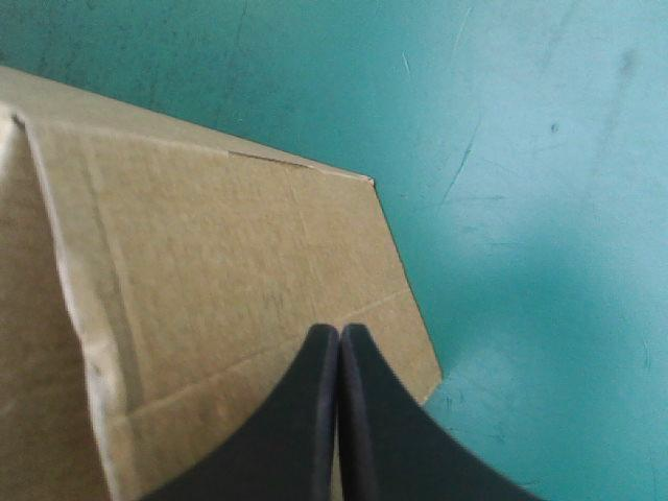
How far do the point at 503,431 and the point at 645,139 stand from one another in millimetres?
138

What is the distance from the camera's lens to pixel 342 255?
0.193 metres

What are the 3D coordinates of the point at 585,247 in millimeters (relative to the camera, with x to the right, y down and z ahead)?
(106, 9, 219)

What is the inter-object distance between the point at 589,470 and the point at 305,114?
0.208 metres

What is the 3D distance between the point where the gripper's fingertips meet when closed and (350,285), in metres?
0.067

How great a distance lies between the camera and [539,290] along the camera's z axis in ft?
0.740

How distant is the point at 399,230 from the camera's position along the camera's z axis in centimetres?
25.0

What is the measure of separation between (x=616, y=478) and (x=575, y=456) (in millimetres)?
17

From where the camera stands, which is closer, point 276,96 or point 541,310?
point 541,310

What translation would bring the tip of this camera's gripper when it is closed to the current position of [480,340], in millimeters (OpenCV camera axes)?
(66, 20, 112)

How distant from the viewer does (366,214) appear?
0.233 meters

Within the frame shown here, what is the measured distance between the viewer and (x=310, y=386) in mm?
89

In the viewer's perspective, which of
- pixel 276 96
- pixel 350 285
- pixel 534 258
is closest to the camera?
pixel 350 285

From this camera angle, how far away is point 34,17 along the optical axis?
1.134 feet

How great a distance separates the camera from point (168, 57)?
0.996ft

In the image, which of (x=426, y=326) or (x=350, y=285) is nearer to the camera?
(x=350, y=285)

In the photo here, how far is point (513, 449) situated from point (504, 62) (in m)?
0.172

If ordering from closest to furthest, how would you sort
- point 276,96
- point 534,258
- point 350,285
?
point 350,285 < point 534,258 < point 276,96

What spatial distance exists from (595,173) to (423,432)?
0.179 m

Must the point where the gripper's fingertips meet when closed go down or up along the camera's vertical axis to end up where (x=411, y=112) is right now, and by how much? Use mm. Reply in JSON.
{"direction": "up", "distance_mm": 87}

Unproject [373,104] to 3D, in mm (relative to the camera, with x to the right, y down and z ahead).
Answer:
(20, -60, 255)

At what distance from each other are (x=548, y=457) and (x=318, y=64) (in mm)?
213

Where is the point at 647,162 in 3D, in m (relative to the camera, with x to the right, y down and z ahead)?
(0.128, -0.026, 0.211)

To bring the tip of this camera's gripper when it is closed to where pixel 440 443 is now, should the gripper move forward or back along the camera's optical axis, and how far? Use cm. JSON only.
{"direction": "back", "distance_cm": 4.9}

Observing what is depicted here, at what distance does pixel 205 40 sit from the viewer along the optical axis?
0.965 feet

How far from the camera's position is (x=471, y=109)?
0.237 metres
